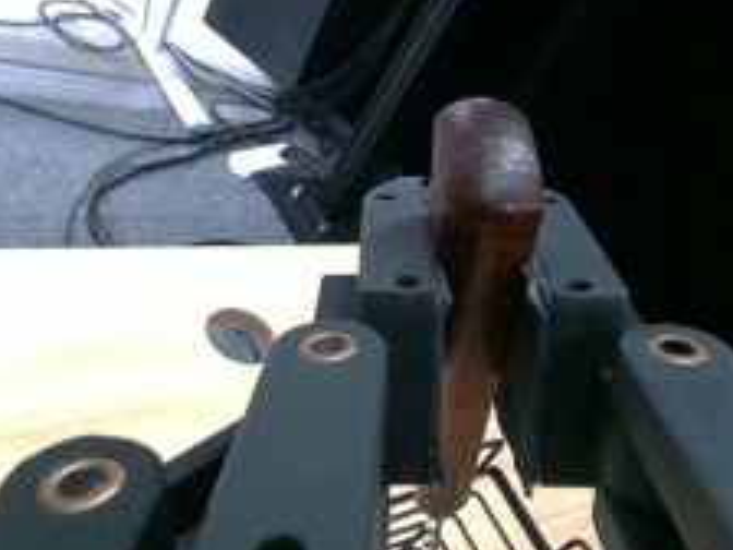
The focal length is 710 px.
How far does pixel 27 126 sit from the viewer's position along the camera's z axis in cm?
159.9

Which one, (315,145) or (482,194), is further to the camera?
(315,145)

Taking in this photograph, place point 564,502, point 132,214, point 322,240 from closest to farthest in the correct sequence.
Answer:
1. point 564,502
2. point 132,214
3. point 322,240

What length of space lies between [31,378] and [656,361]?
38.7cm

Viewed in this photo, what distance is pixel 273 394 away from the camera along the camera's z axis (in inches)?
2.73

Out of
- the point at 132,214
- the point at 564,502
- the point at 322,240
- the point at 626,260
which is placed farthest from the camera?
the point at 322,240

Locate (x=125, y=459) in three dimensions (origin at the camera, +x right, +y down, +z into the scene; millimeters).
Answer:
(-20, 16, 63)

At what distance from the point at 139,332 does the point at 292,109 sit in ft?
5.834

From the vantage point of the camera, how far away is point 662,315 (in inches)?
50.34

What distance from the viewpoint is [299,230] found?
5.875 feet

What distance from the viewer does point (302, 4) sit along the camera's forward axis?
5.905 ft

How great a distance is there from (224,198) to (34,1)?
0.826 meters

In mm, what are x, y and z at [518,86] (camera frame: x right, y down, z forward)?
(320, -395, 1459)

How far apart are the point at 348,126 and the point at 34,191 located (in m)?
0.859

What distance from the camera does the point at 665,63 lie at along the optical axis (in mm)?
1215

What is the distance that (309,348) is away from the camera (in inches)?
3.01

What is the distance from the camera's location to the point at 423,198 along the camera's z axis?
111mm

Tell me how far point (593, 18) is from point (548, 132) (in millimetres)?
238

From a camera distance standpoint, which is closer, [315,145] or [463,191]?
[463,191]

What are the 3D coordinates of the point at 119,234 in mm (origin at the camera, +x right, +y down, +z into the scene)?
(-505, -85, 1496)

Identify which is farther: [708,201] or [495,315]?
[708,201]

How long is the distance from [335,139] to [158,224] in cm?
68.9

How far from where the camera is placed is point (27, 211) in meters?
1.416
